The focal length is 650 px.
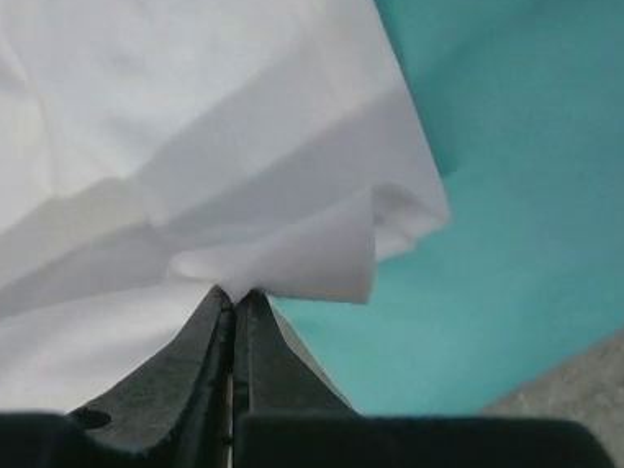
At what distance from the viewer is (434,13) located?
0.192m

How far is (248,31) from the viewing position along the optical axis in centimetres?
21.6

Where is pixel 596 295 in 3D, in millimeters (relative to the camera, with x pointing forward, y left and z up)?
(229, -97, -21)

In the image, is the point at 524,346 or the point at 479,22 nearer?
the point at 479,22

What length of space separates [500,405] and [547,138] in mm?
130

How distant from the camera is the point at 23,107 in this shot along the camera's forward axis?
0.228 meters

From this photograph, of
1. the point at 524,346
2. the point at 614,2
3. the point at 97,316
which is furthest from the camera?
the point at 97,316

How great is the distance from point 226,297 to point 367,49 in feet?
0.339

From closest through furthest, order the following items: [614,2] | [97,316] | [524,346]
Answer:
[614,2], [524,346], [97,316]

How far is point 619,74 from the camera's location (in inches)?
7.67

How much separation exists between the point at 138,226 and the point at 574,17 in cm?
16.6

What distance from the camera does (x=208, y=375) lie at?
9.2 centimetres

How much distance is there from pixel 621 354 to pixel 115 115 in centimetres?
22.2

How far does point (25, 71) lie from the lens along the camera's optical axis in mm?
222

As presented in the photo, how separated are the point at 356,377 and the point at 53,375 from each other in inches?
5.10

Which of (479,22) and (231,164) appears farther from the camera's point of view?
(231,164)

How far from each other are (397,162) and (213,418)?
14.9 cm

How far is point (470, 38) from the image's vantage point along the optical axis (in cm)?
19.4

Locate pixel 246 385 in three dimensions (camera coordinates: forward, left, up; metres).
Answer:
(0.088, 0.009, -0.021)

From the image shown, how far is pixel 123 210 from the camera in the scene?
0.246 m

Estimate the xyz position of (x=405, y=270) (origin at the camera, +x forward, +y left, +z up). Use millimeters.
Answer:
(230, -32, -13)

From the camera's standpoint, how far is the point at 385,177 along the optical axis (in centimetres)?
21.4

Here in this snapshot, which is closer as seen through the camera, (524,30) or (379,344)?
(524,30)
